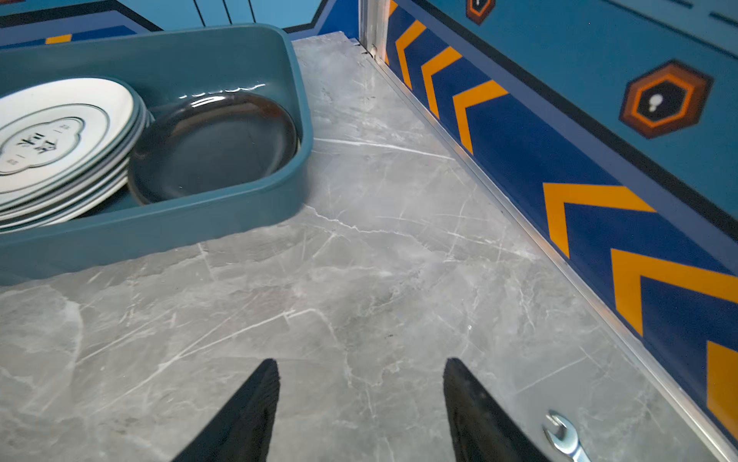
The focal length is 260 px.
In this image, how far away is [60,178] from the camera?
203mm

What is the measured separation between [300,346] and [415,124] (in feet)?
0.880

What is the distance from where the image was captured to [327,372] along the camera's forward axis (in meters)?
0.185

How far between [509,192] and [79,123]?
18.84 inches

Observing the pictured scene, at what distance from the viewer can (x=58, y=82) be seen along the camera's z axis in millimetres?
280

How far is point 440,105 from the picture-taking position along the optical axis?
394 mm

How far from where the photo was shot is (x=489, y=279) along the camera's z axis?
22.2 cm

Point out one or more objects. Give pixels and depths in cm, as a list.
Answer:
- black plate (211, 143): 26.3 cm
- small wrench (563, 440): 16.6 cm

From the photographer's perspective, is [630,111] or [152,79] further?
[152,79]

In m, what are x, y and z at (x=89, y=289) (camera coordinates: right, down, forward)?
(-0.225, 0.052, 0.214)

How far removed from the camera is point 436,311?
0.679 ft

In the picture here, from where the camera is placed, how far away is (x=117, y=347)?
19.2cm

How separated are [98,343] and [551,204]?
0.424 m

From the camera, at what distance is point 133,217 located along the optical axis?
16.4cm

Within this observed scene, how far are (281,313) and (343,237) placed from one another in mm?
80

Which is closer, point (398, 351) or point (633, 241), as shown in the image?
point (398, 351)

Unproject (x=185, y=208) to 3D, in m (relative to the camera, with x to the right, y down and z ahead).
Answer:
(-0.115, -0.009, 0.170)

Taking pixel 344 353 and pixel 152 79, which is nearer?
pixel 344 353
